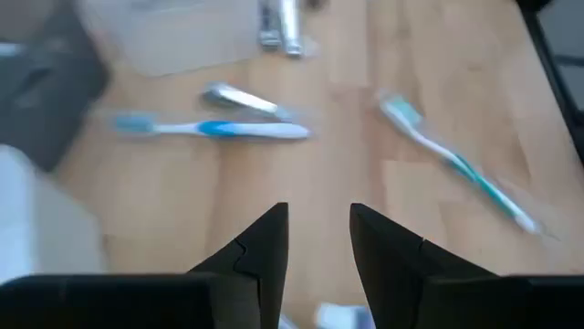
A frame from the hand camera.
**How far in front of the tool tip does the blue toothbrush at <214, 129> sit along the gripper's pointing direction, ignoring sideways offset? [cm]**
13.7 centimeters

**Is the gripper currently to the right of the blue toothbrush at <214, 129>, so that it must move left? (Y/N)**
Y

